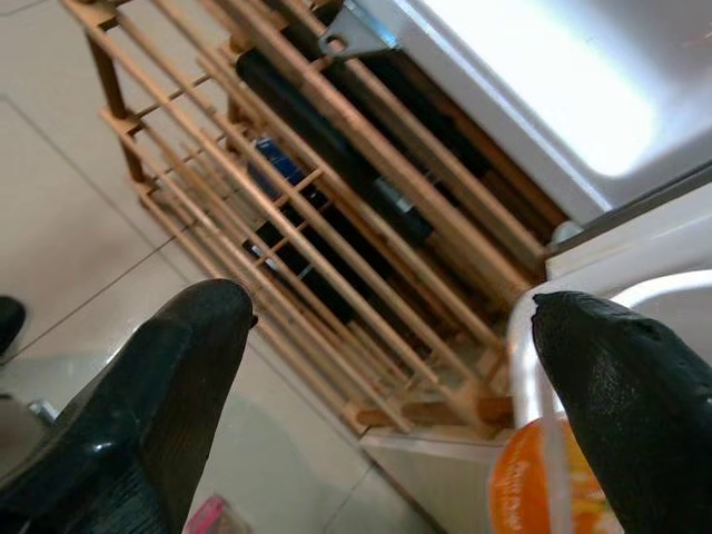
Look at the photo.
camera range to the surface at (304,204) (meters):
0.428
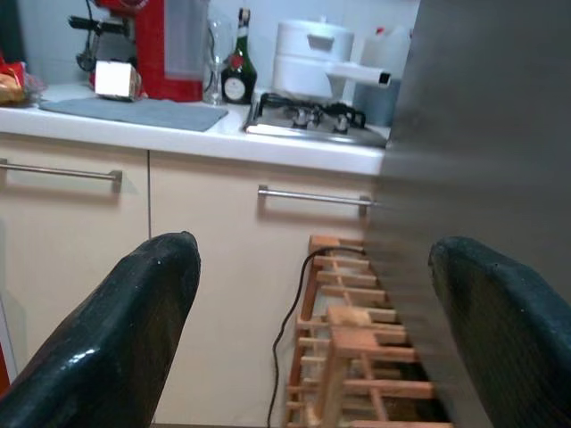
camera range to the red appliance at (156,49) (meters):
0.836
